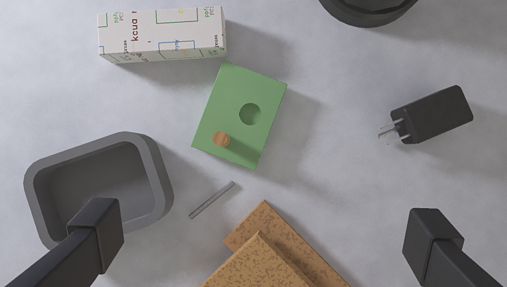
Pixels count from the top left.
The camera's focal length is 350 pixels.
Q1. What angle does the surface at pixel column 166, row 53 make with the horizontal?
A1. 89°

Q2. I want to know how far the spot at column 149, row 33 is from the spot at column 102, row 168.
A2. 11.1 centimetres

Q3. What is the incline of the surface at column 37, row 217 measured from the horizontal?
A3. 0°

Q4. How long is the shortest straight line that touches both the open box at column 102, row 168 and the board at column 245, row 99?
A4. 2.7 centimetres

